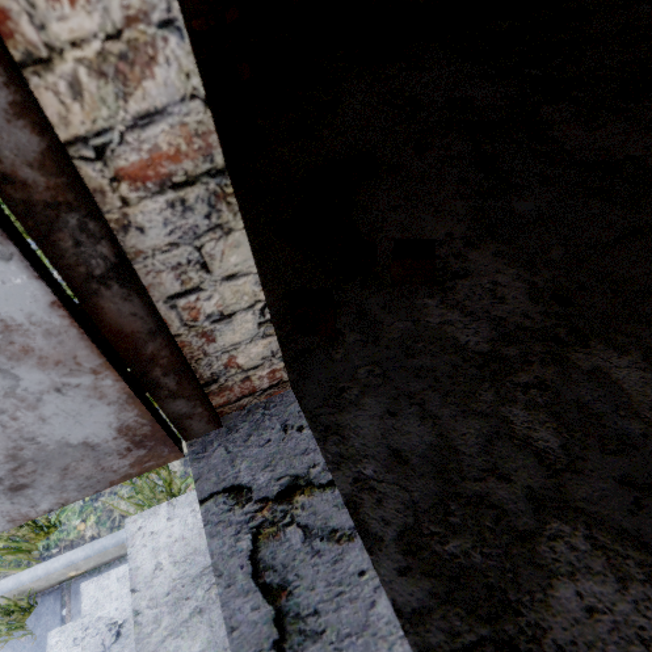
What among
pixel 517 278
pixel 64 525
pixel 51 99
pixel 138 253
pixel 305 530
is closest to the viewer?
pixel 51 99

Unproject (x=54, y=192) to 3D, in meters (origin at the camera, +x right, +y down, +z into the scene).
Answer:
(-0.37, -0.18, 0.55)

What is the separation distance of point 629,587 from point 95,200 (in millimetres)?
1086

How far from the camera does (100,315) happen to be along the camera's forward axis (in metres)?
0.70

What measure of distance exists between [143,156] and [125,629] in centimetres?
143

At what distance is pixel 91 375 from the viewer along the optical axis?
721 mm

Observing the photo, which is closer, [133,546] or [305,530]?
[305,530]

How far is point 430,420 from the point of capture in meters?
1.00

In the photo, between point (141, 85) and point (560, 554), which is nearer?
point (141, 85)

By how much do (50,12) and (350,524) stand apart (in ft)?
3.03

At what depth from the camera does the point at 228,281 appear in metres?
0.80

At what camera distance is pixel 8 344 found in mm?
618

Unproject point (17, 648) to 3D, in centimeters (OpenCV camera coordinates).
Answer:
(-140, 146, 173)

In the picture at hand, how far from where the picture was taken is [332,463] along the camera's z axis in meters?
0.95

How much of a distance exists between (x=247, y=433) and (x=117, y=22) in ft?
2.68

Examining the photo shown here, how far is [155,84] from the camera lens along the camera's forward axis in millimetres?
552

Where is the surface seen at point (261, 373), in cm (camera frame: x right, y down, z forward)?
(-16, 12, 101)

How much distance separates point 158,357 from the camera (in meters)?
0.81

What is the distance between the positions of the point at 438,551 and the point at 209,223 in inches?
29.3

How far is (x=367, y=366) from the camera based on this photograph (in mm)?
1126

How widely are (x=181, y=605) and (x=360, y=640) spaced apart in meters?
0.56

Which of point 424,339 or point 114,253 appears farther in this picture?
point 424,339

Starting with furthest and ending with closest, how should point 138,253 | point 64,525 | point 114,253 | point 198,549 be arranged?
point 64,525 → point 198,549 → point 138,253 → point 114,253
